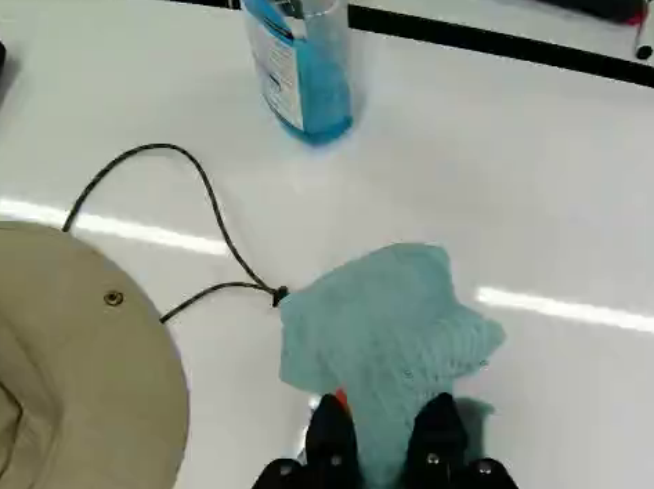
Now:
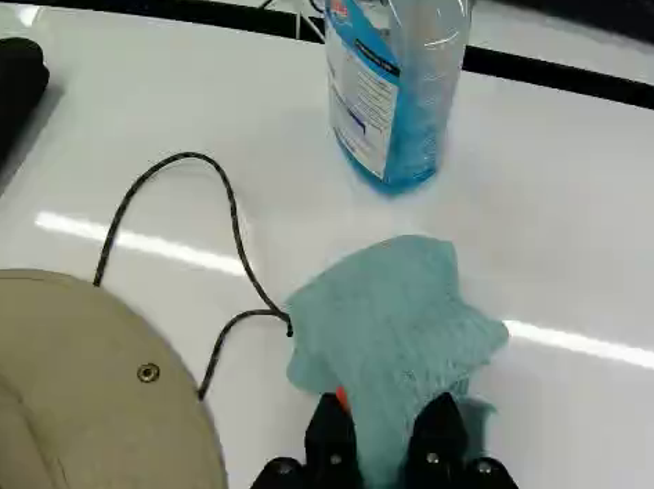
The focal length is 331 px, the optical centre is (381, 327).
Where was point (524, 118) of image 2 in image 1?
[432, 75]
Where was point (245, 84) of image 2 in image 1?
[182, 52]
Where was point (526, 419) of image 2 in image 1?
hidden
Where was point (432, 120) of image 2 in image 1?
[338, 78]
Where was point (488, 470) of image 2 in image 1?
on the gripper
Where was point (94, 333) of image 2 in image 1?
[66, 269]
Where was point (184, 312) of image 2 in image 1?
[141, 250]
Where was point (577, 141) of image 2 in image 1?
[477, 95]
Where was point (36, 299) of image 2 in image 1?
[13, 245]
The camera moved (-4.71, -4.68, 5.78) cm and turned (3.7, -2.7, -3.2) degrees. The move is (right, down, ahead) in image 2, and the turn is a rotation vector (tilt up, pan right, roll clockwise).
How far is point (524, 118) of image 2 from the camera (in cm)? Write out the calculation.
Same point in image 1: (432, 75)
Lens distortion: small
Without the rotation = (432, 75) rotated by (-3.7, 2.7, 3.2) degrees = (458, 109)
Parallax in x = 458 - 524 = -66 px
Pixels from centre = 458 - 381 = 77 px
Depth = (focal length * move right - pixels from centre * move ahead) / parallax = (331 * (-4.71) - 77 * 5.78) / (-66) = (-1559.01 - 445.06) / (-66) = -2004.07 / (-66) = 30.4 cm
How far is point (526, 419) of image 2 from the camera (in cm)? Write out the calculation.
Same point in image 1: hidden, so can't triangulate
Depth: about 22.3 cm
